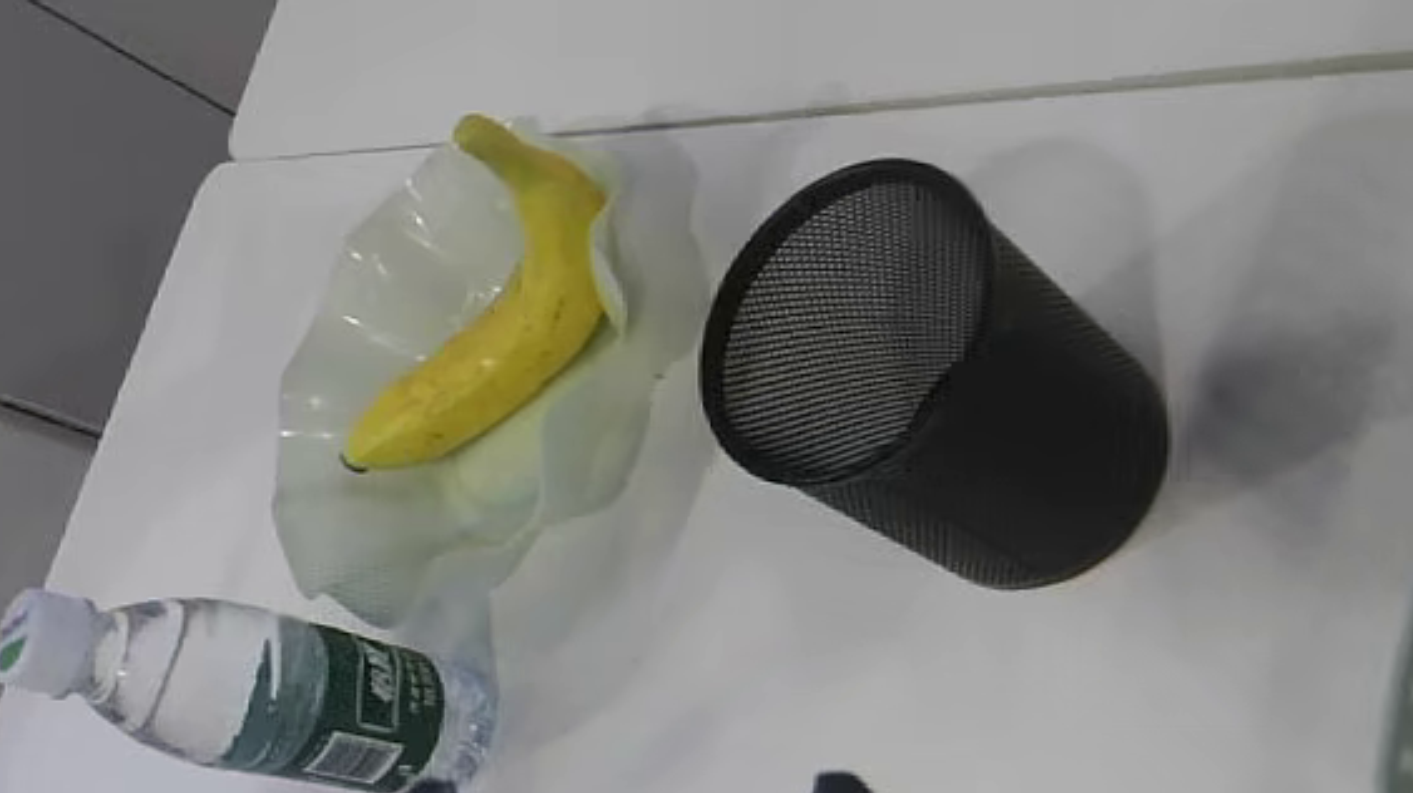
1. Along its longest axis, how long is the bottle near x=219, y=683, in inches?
approximately 7.1 inches
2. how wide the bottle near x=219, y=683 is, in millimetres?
approximately 55 millimetres
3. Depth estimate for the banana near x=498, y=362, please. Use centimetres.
approximately 51.4 centimetres
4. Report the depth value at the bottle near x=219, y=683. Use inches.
approximately 16.5 inches
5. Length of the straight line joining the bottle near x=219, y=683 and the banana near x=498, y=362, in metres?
approximately 0.177 metres
